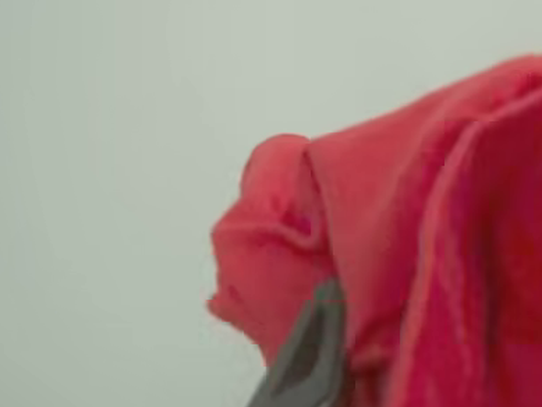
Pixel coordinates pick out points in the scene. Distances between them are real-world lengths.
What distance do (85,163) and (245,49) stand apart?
161 mm

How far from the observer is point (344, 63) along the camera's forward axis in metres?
0.654

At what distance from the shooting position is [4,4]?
0.526m

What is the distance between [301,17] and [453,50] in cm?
18.7

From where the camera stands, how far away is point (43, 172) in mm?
546

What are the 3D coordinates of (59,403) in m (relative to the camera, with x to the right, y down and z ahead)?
(-0.155, 0.151, 0.563)

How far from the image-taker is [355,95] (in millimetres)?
662

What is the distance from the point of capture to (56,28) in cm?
54.3

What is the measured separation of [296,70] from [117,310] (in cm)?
25.3

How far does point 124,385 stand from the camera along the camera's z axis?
58.5 centimetres

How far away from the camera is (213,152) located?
603mm

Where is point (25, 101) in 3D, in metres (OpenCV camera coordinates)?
(-0.169, -0.073, 0.537)

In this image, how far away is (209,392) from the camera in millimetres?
619

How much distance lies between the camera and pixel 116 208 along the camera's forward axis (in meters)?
0.570

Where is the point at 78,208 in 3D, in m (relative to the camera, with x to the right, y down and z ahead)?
(-0.139, 0.004, 0.558)
